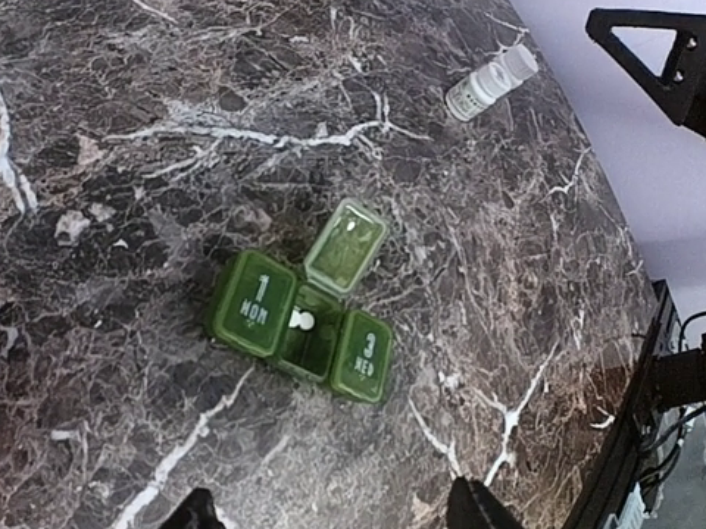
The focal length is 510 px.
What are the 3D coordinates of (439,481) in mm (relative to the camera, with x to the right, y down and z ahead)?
(50, 124, 268)

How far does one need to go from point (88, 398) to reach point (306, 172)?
162 millimetres

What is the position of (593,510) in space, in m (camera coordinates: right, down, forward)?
(0.209, 0.214, 0.369)

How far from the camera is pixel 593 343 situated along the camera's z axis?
43.8cm

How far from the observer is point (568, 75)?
0.648 meters

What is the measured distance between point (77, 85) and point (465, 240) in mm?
261

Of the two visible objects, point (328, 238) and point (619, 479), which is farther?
point (619, 479)

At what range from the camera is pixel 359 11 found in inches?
13.87

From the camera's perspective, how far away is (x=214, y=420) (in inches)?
7.81

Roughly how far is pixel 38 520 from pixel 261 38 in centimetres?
27.3

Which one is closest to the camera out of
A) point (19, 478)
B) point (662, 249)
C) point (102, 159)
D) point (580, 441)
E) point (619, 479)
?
point (19, 478)

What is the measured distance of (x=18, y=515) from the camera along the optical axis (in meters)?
0.137

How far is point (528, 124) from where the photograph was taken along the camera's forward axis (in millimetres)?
483

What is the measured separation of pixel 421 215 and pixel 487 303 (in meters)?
0.079

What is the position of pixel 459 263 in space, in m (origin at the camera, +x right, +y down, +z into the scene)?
(0.072, 0.000, 0.335)

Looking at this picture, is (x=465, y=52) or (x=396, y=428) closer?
(x=396, y=428)

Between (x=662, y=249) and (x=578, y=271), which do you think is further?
(x=662, y=249)

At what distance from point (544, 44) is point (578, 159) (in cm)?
21.7

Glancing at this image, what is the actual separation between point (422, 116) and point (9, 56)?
277mm

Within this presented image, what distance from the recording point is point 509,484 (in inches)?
12.05

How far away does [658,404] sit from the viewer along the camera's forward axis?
48.1cm

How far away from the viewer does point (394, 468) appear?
25.1cm

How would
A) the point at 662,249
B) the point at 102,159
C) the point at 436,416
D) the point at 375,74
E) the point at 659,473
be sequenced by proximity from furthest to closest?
the point at 662,249
the point at 659,473
the point at 375,74
the point at 436,416
the point at 102,159
